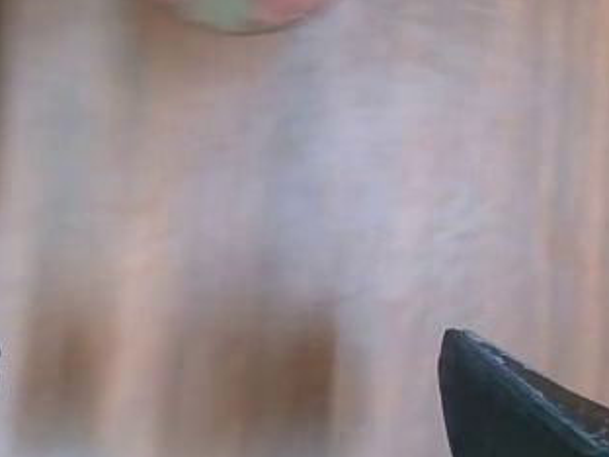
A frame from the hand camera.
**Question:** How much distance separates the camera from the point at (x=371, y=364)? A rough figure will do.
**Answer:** 215 millimeters

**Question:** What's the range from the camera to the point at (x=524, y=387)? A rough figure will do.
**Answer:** 111 millimeters

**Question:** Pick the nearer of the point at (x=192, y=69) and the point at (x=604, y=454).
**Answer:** the point at (x=604, y=454)

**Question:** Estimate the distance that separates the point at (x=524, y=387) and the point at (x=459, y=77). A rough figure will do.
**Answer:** 130 millimeters

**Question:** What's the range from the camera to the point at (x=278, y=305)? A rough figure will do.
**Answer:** 212 millimeters

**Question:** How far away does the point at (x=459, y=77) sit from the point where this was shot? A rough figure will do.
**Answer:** 222 millimeters

